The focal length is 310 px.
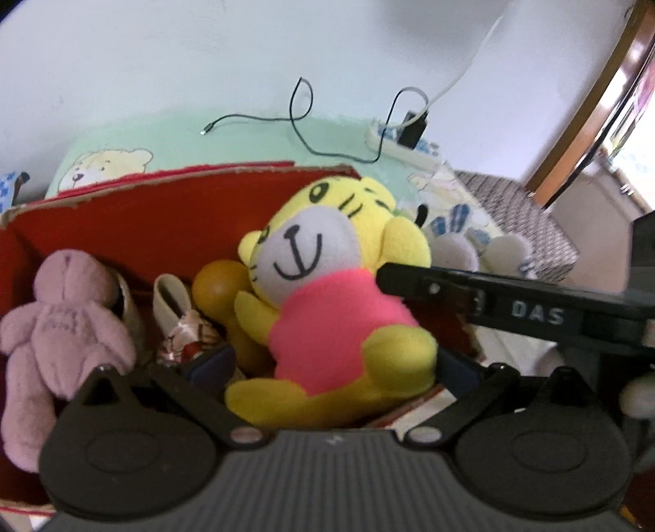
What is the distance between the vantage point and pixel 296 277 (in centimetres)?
18.6

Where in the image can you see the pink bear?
(61, 311)

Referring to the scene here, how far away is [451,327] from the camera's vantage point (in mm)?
187

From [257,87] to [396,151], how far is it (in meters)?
0.304

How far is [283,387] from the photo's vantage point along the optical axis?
15.3cm

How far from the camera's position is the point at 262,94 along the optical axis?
0.513 metres

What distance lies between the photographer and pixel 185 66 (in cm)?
39.5

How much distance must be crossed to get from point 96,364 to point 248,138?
1.479 ft

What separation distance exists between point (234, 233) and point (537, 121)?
4.001 feet

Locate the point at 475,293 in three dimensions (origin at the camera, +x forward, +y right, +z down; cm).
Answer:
(11.4, 5.6, 0.8)

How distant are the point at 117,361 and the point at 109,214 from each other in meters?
0.105

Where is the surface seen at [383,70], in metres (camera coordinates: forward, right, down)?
(0.561, 0.101, -0.446)

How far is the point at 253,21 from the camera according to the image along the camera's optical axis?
1.237 feet

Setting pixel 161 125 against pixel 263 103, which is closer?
pixel 161 125

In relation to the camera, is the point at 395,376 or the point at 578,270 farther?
the point at 578,270

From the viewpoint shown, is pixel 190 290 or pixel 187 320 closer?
pixel 187 320

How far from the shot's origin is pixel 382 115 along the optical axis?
66.9 cm

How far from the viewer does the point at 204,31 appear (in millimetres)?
356
